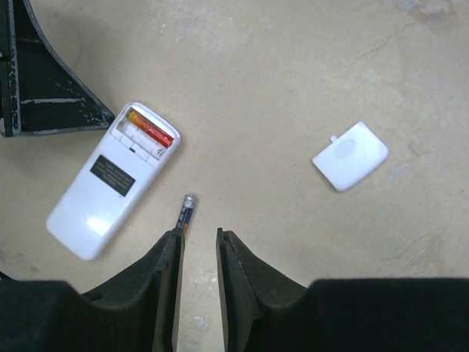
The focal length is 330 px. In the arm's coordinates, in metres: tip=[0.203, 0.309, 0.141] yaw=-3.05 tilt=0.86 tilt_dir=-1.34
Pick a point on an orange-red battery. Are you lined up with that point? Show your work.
Orange-red battery: at (138, 119)
Going straight down, the gripper lands at: (227, 211)
Offset right in the image ≈ -0.071 m
Offset up in the image ≈ 0.074 m
Image right, in the arm's axes = (cos(yaw), sin(yaw)) = (cos(-3.05), sin(-3.05)) = (-0.996, -0.091)
Image up, in the arm's axes = (-sin(yaw), cos(yaw)) = (0.091, -0.996)
Move = offset right × image right + offset up × image up = -0.071 × (-0.996, -0.091) + 0.074 × (0.091, -0.996) = (0.077, -0.067) m
New position = tip + move = (0.203, 0.309) + (0.077, -0.067) = (0.280, 0.242) m
Distance to move = √(0.077² + (-0.067)²) = 0.102 m
Lined up (within 0.02 m)? 0.102 ≥ 0.02, so no
